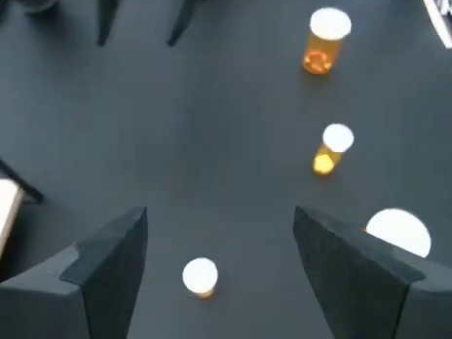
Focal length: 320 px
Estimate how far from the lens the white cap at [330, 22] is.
37.8 centimetres
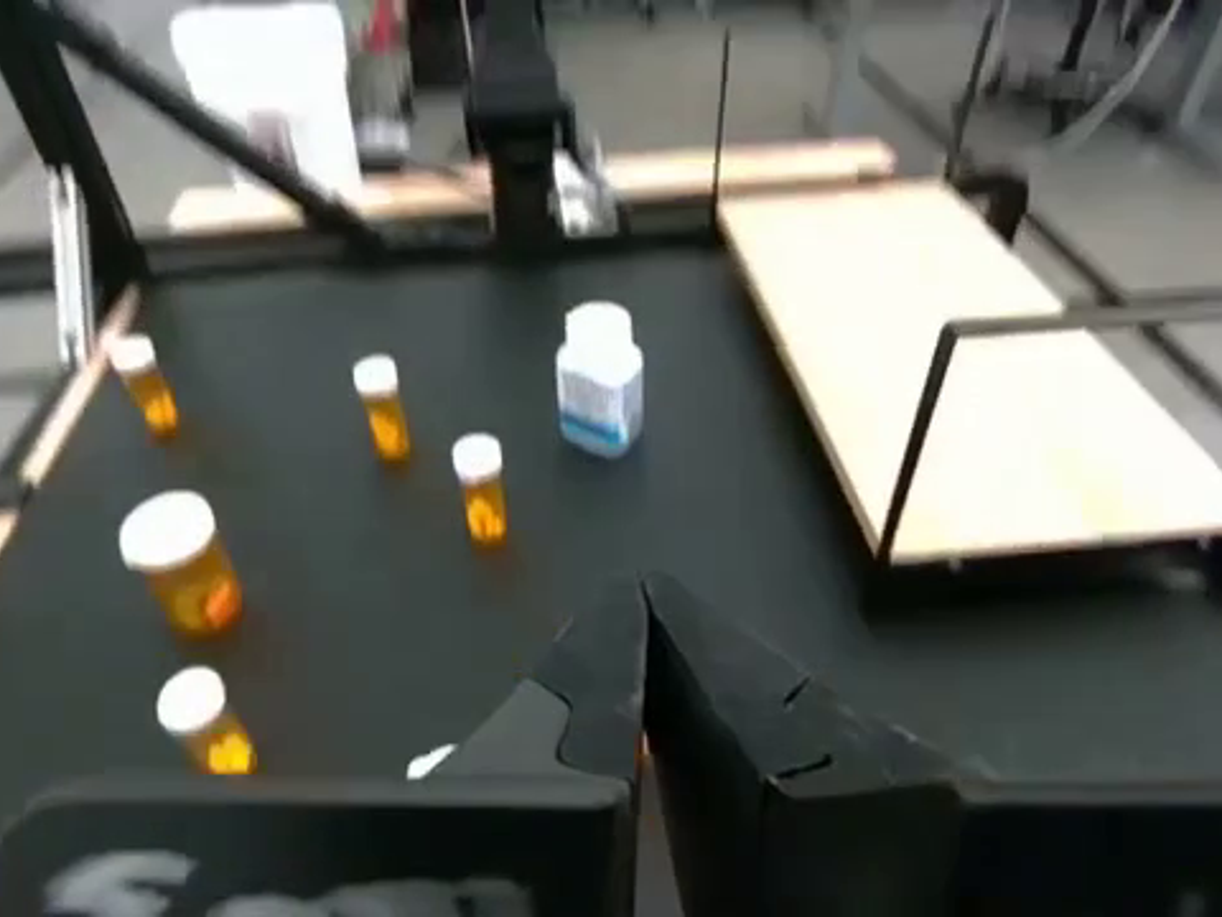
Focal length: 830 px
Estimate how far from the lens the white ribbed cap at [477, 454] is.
45.2 centimetres
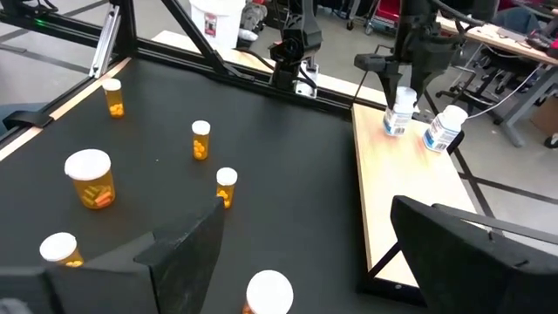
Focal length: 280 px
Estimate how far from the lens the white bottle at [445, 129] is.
52.0 centimetres
